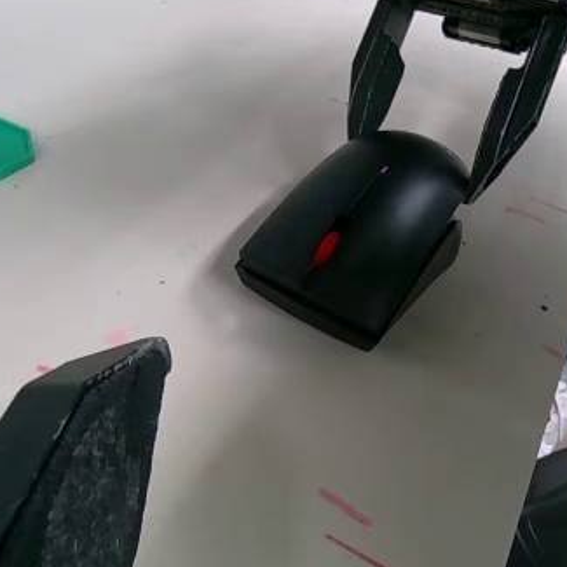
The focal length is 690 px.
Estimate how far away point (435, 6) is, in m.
0.30
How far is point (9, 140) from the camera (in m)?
0.27
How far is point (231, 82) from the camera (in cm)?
36.7
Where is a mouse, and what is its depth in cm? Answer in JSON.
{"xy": [367, 231], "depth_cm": 24.2}
